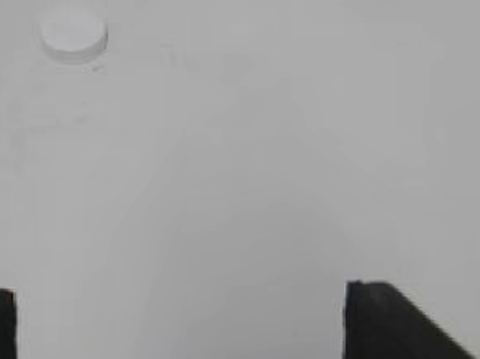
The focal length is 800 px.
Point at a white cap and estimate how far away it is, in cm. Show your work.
Position in the image: (72, 30)
Edges: (41, 34), (107, 34)
Span in pixels = 107 − 41 = 66 px
True span ≈ 3.8 cm
Depth = focal length × true span ÷ span in pixels = 800 × 3.8 ÷ 66 = 46.1 cm
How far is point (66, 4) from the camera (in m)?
0.492
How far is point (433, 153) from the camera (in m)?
0.432
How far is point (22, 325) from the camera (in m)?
0.365
